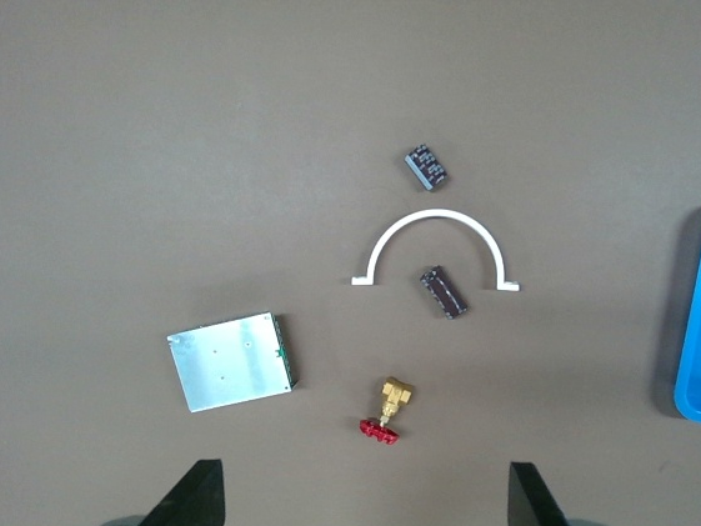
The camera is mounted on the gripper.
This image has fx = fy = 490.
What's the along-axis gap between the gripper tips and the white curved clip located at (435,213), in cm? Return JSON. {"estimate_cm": 41.4}
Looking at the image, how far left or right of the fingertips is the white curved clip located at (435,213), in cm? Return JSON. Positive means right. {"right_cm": 5.5}
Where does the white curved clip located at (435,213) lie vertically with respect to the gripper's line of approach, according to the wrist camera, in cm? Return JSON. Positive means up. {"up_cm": 13.4}
